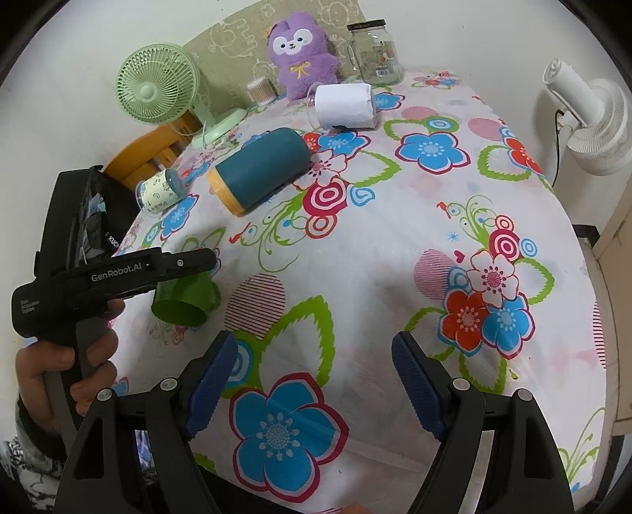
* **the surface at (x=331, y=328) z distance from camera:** 158mm
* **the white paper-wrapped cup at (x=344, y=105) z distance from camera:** 239mm
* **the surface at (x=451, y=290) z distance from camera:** 140mm
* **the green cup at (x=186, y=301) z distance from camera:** 175mm
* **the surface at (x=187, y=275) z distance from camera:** 168mm
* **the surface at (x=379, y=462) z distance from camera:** 102mm
